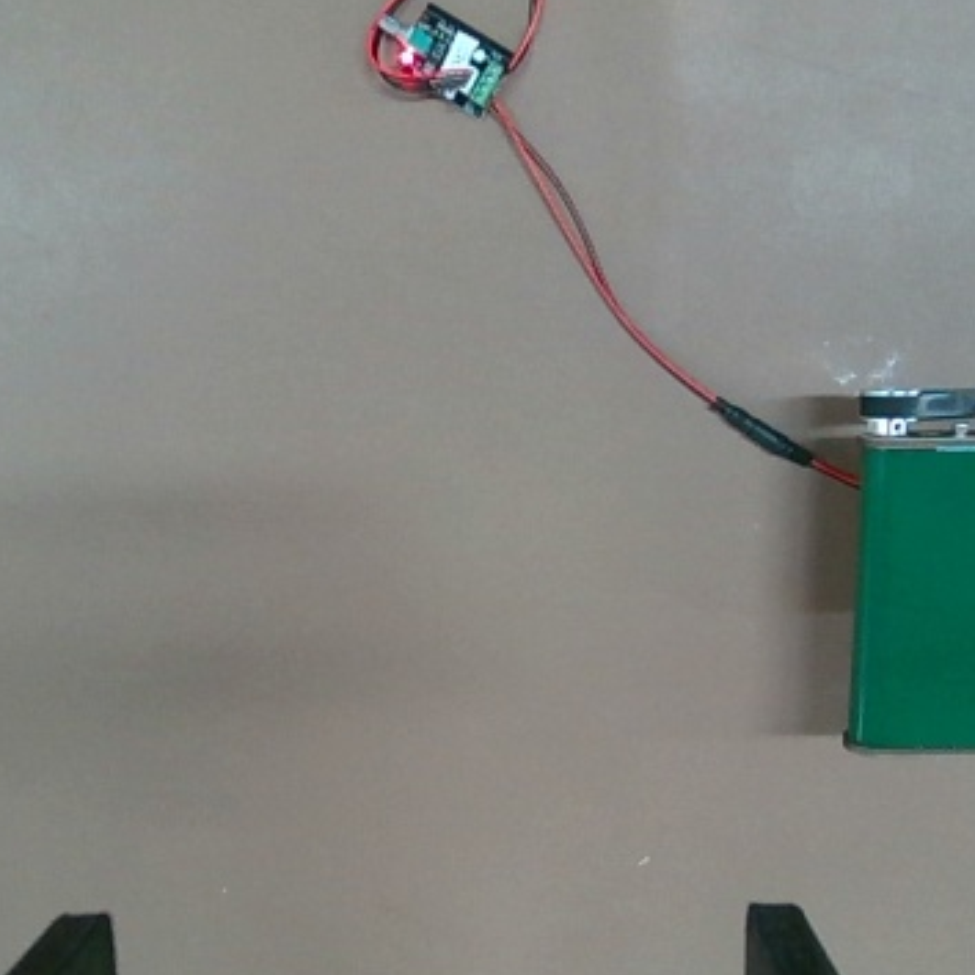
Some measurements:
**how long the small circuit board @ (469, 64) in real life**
I'd say 1.9 inches.

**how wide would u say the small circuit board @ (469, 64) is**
1.2 inches

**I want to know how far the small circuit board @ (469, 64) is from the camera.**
Estimated at 20.5 inches.

